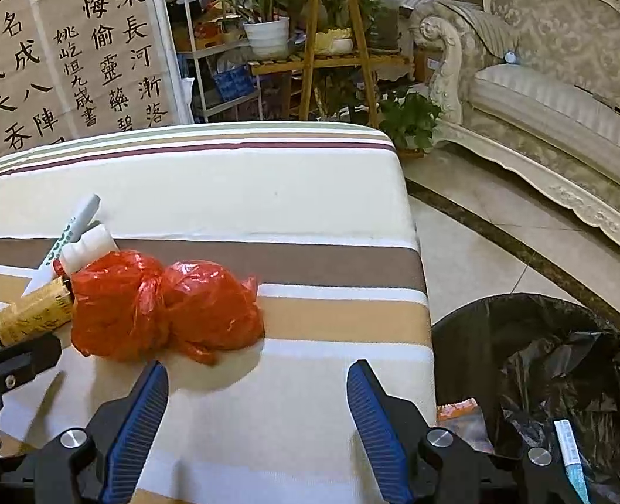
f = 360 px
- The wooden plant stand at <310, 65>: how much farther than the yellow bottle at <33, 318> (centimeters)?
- 92.7 cm
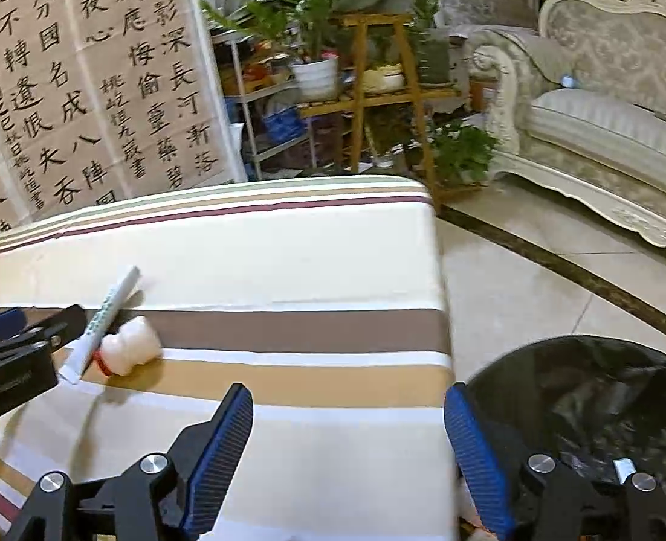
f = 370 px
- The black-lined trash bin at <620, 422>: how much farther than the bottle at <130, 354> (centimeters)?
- 3.7 cm
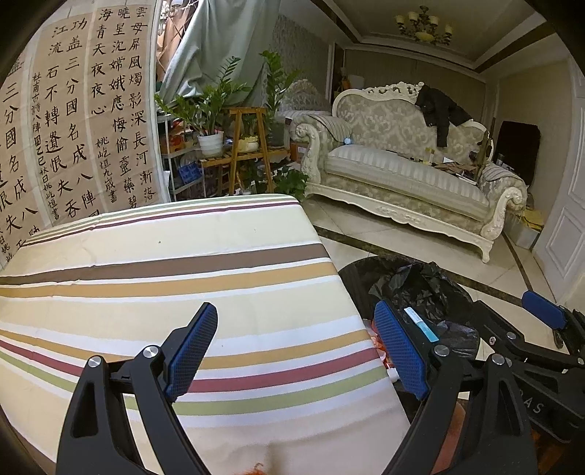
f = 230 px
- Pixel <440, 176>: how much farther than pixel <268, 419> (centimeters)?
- 112.6 cm
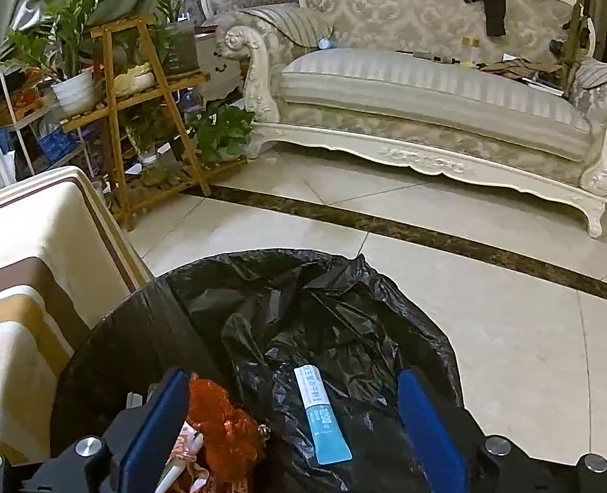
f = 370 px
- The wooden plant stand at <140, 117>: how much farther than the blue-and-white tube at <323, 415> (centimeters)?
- 96.7 cm
